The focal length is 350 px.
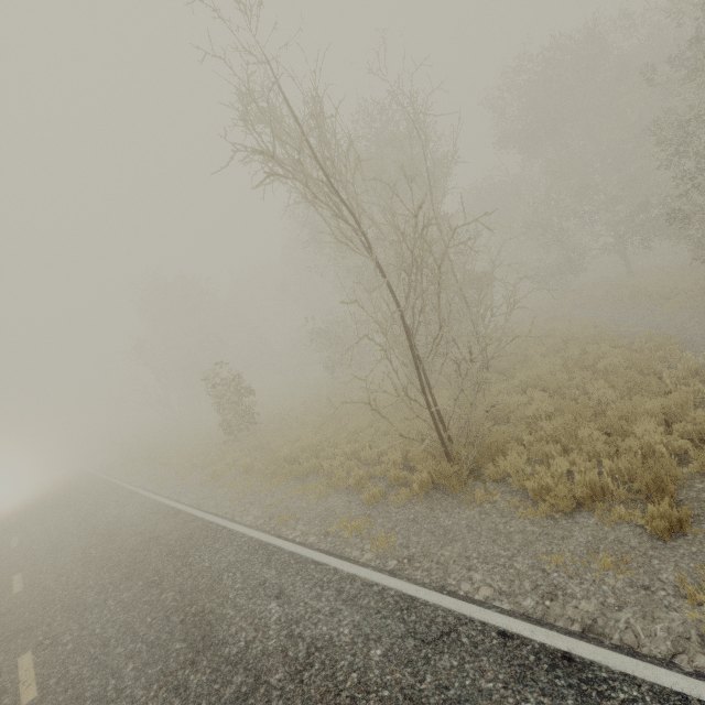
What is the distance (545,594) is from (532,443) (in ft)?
13.2

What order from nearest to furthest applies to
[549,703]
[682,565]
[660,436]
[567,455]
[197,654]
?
1. [549,703]
2. [682,565]
3. [197,654]
4. [660,436]
5. [567,455]

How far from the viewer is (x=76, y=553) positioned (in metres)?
9.37

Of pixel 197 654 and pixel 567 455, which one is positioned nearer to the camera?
pixel 197 654

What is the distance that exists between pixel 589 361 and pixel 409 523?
7993 mm

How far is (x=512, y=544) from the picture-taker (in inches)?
196

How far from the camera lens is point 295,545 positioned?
6.48 meters

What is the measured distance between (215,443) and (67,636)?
11361 millimetres

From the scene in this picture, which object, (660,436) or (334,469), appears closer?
(660,436)

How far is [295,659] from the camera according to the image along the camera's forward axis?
4.08 metres

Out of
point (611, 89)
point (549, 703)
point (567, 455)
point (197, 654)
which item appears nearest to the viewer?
point (549, 703)

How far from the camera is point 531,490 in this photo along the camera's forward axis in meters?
5.70

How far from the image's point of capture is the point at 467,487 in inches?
253

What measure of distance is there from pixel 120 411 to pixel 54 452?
410 inches

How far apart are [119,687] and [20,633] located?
380 centimetres

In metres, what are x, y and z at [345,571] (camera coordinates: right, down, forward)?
(-0.11, 3.32, 5.36)

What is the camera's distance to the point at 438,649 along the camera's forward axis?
3674mm

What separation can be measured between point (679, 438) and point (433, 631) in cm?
537

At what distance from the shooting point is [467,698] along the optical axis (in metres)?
3.13

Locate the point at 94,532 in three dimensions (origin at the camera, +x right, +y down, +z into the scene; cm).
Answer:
(-769, 536, 1049)

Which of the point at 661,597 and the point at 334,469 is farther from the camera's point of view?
the point at 334,469

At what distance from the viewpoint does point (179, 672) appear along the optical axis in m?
4.42

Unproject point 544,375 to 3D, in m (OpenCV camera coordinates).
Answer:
(5.45, 0.64, 9.99)
